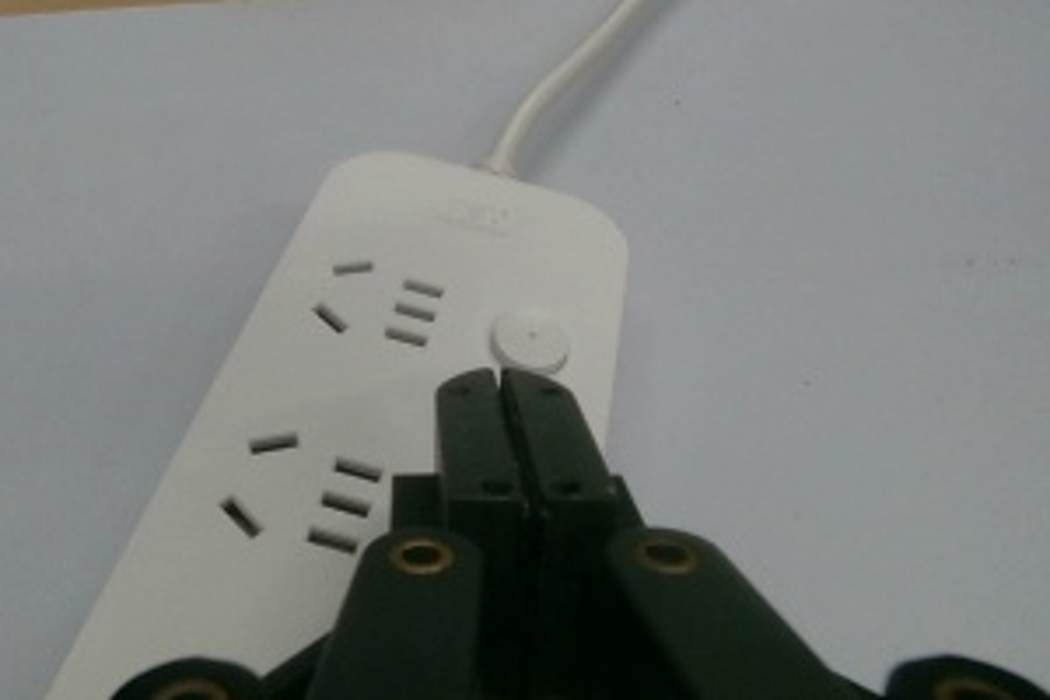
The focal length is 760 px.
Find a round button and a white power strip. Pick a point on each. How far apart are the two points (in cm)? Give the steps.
Round button: pixel (530, 341), depth ~ 14.1 cm
White power strip: pixel (453, 267), depth ~ 15.2 cm
Gap across the image ~ 2.1 cm
Depth gap = 15.2 - 14.1 = 1.1 cm
Straight-line distance = sqrt(gap across the image**2 + depth gap**2) = sqrt(2.1**2 + 1.1**2) = 2.4 cm
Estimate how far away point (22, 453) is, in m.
0.151
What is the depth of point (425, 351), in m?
0.138
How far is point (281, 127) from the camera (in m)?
0.222
